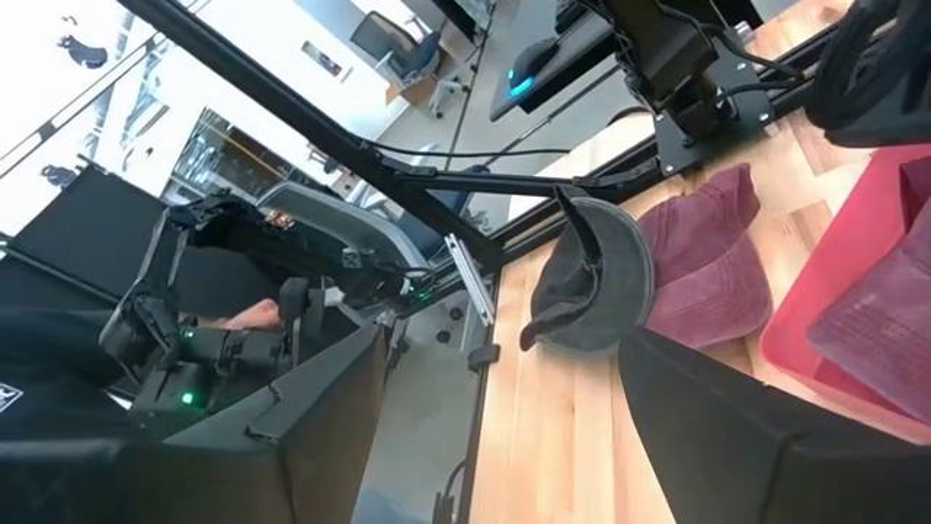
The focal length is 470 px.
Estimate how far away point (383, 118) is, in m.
5.283
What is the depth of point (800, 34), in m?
0.542
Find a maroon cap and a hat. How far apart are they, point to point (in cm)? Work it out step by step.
Maroon cap: at (713, 306), depth ≈ 40.9 cm
Hat: at (592, 293), depth ≈ 53.0 cm
Offset in the image plane ≈ 7.2 cm
Depth offset = 53.0 − 40.9 = 12.1 cm
Straight-line distance = √(offset in the image plane² + depth offset²) = √(7.2² + 12.1²) = 14.1 cm
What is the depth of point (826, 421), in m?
0.064
